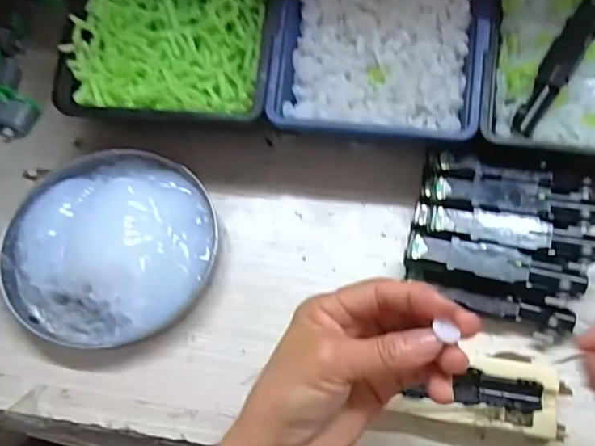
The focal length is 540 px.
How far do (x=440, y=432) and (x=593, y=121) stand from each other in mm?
241

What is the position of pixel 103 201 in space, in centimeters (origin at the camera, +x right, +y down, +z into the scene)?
(-13.2, -1.2, 41.3)

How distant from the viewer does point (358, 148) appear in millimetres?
424

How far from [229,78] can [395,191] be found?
0.14 meters

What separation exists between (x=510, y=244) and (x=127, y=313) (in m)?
0.26

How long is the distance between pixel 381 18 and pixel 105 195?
235mm

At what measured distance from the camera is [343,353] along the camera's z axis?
23.7cm

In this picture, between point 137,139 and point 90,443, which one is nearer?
point 90,443

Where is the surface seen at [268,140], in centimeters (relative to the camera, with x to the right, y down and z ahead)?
(-1.9, -6.2, 44.1)

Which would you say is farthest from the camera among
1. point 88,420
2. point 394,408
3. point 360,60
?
point 360,60

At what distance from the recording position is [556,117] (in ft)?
1.23

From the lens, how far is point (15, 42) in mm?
510

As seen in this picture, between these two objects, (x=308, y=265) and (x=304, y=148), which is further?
(x=304, y=148)

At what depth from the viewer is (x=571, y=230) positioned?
346mm

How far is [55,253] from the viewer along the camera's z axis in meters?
0.40

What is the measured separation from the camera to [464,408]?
0.32 meters

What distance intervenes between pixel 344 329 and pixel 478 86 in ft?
0.68

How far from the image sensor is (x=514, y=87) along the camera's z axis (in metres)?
0.39

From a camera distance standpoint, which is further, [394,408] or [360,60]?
[360,60]

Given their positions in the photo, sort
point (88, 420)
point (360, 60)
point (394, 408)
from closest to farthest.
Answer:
point (394, 408)
point (88, 420)
point (360, 60)

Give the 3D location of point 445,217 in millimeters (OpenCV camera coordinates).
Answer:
(101, -4, 357)

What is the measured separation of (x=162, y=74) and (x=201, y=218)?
4.10 inches

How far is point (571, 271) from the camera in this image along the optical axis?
0.33 metres
